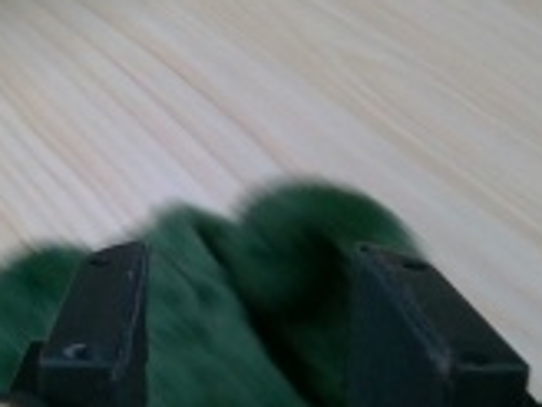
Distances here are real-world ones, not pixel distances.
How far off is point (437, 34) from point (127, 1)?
0.388 ft

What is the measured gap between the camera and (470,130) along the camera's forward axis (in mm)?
248

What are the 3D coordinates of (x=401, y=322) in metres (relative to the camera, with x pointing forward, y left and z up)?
(0.085, -0.015, -0.014)

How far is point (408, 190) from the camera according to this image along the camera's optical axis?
23.3 centimetres

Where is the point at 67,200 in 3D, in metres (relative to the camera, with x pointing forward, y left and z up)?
(0.225, 0.065, 0.001)

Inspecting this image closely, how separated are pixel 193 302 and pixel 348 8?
0.491 feet

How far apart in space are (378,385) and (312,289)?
0.321 feet

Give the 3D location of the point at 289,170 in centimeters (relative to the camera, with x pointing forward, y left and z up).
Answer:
(23.5, -0.5, 1.0)

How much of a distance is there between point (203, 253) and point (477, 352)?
0.124m

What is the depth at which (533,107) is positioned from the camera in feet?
0.837

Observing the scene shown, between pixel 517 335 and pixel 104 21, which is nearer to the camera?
pixel 517 335

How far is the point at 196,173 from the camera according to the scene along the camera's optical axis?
0.766 feet

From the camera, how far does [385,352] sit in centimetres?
9.1

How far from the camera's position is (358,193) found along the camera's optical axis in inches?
8.86

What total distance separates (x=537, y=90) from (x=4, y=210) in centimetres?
18.3

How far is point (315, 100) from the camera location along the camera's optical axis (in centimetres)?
25.4

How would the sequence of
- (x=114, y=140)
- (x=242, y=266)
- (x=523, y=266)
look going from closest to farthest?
(x=242, y=266)
(x=523, y=266)
(x=114, y=140)

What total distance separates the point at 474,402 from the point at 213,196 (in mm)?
161

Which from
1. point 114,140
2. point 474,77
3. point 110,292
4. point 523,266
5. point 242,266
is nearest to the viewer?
point 110,292

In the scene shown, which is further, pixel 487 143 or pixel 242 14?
pixel 242 14

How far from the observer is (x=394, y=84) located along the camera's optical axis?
26.0 cm

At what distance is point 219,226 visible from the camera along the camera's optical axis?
0.204 m
